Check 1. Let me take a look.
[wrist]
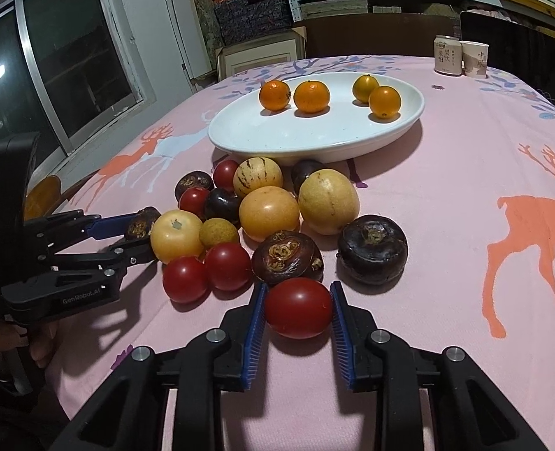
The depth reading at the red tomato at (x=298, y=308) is 0.104 m.
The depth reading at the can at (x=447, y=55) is 0.350 m.
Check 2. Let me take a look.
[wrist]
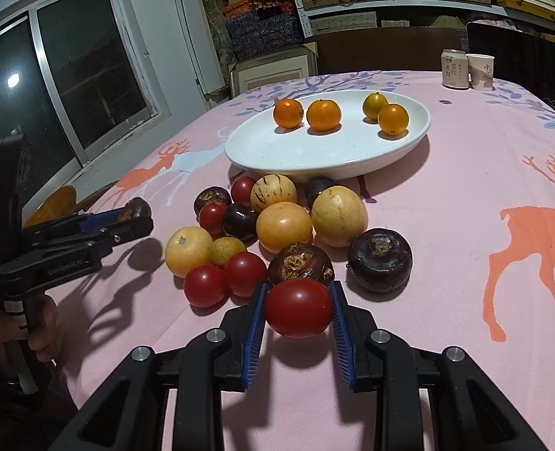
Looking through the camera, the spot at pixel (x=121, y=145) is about 1.169 m away.
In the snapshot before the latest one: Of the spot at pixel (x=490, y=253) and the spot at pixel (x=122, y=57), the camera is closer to the spot at pixel (x=490, y=253).
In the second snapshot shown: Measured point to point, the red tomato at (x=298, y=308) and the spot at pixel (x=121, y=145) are 1.464 m apart.
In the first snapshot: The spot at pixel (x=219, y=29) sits 1.432 m from the camera.
